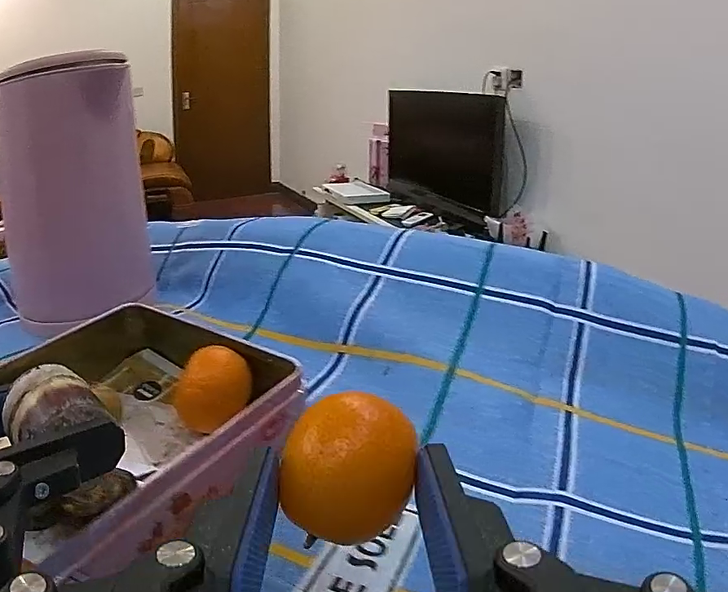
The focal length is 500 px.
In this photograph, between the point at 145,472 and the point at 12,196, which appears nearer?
the point at 145,472

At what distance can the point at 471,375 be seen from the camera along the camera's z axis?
30.6 cm

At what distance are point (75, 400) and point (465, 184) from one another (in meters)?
1.825

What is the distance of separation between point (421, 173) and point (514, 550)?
2.106m

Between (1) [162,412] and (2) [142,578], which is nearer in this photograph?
(2) [142,578]

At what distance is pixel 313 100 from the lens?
345.5 cm

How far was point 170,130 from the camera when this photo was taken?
392.1 centimetres

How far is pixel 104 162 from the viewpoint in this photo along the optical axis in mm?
344

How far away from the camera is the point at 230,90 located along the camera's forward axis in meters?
4.018

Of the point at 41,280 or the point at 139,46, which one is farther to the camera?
the point at 139,46

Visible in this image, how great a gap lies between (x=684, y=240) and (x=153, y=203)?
3.058 metres

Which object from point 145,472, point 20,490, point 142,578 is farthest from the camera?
point 145,472

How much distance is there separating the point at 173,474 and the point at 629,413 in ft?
0.861

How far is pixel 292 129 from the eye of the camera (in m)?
3.934

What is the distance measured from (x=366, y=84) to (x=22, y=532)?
291.7cm

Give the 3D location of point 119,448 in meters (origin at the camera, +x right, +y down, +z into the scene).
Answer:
(-0.079, 0.049, 0.143)

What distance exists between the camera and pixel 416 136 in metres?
2.073

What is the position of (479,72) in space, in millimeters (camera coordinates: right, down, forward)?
(471, -907, 1848)

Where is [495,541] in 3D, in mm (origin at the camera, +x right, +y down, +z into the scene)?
(24, 44, 80)

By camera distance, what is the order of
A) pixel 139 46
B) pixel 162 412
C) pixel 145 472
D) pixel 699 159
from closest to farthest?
pixel 145 472, pixel 162 412, pixel 699 159, pixel 139 46

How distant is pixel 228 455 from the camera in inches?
7.75

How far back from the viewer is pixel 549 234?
1.657 m

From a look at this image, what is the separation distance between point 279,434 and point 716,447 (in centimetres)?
26.5
